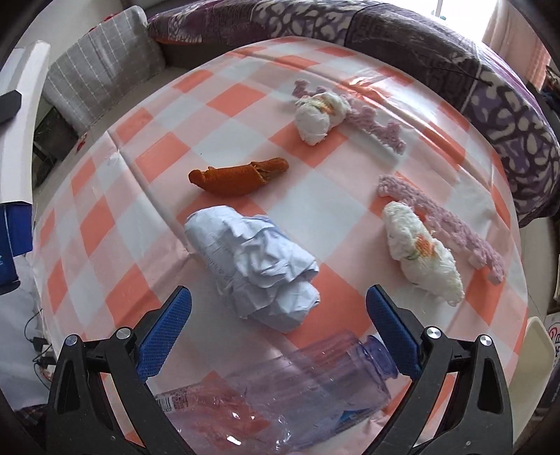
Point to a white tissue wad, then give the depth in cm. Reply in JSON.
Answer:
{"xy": [420, 252], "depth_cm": 11.9}

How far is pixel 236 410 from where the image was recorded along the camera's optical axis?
0.359 ft

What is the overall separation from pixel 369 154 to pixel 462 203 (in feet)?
0.351

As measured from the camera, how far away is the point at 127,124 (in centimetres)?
23.4

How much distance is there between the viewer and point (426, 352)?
0.185 feet

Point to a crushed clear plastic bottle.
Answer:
(287,391)

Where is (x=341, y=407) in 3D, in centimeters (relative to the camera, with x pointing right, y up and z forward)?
(4.2, -12.5, 10.7)

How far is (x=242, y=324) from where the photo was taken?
0.442ft

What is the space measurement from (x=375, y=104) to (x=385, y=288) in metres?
0.193

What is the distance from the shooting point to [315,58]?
0.252 m

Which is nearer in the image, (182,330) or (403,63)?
(182,330)

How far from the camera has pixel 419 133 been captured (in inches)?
7.08

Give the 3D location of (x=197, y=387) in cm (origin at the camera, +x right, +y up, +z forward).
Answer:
(-6.0, -11.5, 11.7)

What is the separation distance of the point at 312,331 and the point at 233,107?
0.783 feet

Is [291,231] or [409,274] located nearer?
[409,274]

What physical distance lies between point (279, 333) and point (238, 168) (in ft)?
0.402

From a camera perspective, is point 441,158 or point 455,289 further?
point 441,158

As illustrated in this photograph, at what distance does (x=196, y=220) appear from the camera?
123 mm

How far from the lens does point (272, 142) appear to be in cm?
19.2
